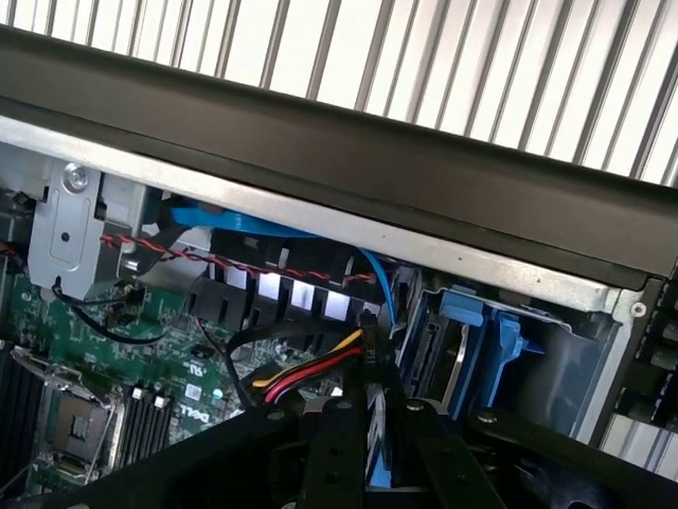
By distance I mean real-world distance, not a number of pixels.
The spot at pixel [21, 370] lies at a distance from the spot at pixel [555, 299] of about 436 millimeters.
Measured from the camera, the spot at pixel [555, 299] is 145 millimeters away.
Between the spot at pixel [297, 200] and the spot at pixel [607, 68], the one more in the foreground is the spot at pixel [297, 200].
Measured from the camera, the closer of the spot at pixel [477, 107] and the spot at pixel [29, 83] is the spot at pixel [29, 83].
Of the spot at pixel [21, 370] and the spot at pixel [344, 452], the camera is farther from the spot at pixel [21, 370].
